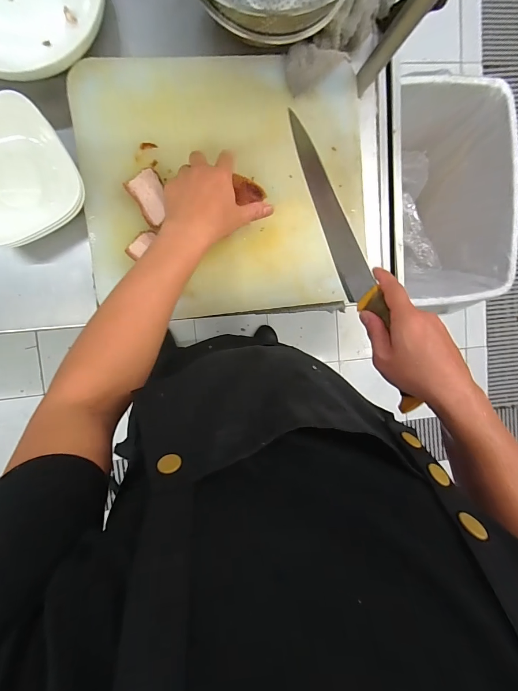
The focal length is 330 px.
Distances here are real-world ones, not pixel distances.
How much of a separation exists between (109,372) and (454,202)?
0.93 metres

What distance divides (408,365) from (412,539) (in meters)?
0.17

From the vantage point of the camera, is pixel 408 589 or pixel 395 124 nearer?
pixel 408 589

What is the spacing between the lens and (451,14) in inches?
49.10

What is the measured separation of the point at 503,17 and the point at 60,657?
85.89 inches

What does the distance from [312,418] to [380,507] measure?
64 mm

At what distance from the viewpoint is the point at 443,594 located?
0.17 metres

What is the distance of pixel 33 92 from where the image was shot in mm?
420

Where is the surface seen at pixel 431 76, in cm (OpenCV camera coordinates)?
(34.6, -54.7, 68.7)

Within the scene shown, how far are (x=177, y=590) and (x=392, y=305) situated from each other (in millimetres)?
301

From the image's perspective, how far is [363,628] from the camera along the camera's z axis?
16.4 cm

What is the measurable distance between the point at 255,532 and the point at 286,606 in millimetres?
35

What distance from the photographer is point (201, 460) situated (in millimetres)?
222

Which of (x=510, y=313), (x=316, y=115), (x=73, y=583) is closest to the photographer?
(x=73, y=583)

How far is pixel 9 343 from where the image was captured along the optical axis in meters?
1.21

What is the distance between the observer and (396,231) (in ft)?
1.80

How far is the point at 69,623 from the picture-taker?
0.483 feet

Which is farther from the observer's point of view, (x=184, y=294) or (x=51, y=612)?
(x=184, y=294)

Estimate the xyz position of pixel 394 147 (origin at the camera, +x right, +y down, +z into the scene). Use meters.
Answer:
(0.207, -0.310, 0.527)

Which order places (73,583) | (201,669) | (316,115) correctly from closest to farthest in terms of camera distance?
(201,669), (73,583), (316,115)

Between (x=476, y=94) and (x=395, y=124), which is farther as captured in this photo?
(x=476, y=94)

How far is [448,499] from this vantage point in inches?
8.88

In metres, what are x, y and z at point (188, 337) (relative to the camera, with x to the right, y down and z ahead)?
(-0.281, -0.037, 1.298)
